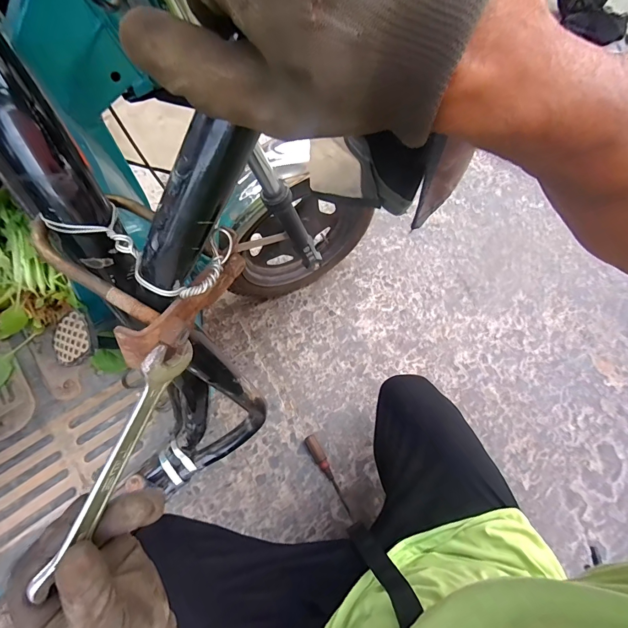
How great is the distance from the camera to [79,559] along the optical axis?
21.5 centimetres

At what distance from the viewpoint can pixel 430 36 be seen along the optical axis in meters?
0.121

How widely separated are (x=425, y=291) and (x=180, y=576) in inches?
34.72

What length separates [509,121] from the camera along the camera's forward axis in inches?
5.88

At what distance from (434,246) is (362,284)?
27.9 centimetres

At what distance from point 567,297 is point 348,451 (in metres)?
0.775

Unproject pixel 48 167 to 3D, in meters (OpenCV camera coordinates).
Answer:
(-0.160, -0.088, 0.219)

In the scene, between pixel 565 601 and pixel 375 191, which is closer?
pixel 565 601

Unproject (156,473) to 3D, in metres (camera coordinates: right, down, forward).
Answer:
(-0.248, 0.251, 0.571)

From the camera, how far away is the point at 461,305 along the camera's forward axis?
1.055 metres

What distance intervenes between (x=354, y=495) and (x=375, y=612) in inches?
15.62

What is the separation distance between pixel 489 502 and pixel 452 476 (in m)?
0.058

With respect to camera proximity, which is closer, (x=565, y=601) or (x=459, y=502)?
(x=565, y=601)

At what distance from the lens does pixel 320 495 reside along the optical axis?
802 mm

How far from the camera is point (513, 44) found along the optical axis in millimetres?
137

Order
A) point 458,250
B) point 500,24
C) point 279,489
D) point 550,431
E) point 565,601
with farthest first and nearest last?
point 458,250
point 550,431
point 279,489
point 565,601
point 500,24

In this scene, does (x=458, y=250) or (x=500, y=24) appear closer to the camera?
(x=500, y=24)

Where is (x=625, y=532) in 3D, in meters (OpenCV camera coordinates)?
(0.687, 0.482, 0.801)

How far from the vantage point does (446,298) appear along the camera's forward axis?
1.062 meters

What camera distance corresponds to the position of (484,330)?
3.346ft

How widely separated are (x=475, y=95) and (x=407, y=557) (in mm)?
581

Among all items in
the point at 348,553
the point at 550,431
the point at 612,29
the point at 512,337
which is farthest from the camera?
the point at 612,29

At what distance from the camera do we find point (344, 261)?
1111 mm
